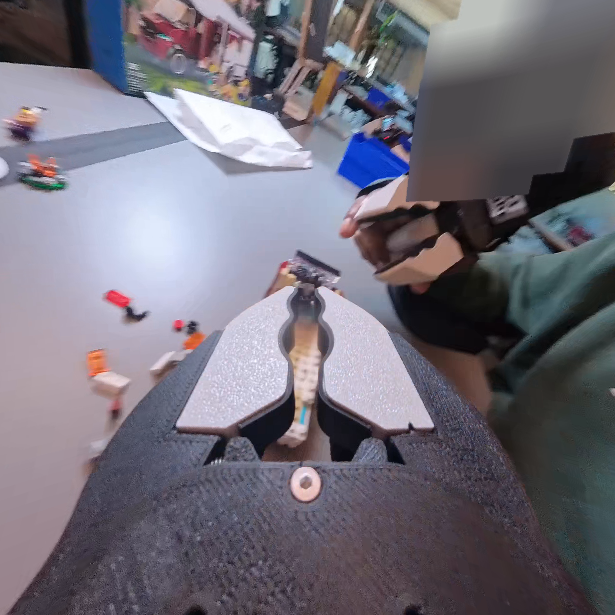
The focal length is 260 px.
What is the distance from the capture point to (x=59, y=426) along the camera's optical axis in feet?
0.463

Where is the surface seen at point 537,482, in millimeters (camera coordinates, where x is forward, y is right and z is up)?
(236, 211, -160)

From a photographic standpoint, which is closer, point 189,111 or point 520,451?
point 520,451

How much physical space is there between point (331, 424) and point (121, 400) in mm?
153

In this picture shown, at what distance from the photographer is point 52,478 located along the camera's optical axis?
12.8 cm

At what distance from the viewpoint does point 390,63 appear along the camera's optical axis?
487.4cm

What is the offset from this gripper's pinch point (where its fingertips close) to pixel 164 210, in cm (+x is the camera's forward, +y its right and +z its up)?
(14.3, -15.8, 9.9)

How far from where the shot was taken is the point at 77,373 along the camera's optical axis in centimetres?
15.9

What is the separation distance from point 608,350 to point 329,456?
27.9 centimetres

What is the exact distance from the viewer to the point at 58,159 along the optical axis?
263 mm

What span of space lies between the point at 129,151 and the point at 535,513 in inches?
22.61

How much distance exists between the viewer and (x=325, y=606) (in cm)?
3.7

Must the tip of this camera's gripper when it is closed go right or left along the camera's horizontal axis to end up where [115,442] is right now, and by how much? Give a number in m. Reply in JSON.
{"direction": "left", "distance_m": 0.044}

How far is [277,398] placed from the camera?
2.78 inches

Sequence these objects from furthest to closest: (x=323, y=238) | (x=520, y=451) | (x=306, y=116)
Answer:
(x=306, y=116) > (x=323, y=238) > (x=520, y=451)

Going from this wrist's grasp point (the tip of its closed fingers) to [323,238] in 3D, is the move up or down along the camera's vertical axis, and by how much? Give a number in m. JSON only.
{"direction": "up", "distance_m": 0.100}

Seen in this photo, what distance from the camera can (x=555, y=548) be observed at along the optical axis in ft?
0.670

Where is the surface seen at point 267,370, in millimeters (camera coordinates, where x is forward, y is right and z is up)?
(79, -12, -19)

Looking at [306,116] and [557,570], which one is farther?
[306,116]

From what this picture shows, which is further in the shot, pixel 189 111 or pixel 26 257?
pixel 189 111

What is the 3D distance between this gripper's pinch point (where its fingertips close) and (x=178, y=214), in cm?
23.0

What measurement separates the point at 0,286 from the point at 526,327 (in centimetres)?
54.3

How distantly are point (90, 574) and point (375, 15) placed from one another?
7292 mm

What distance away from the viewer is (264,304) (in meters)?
0.111

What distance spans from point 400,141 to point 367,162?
0.359 m

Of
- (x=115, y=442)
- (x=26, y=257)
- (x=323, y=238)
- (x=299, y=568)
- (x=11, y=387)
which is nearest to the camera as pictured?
(x=299, y=568)

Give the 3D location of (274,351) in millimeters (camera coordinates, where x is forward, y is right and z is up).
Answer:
(86, -11, -15)
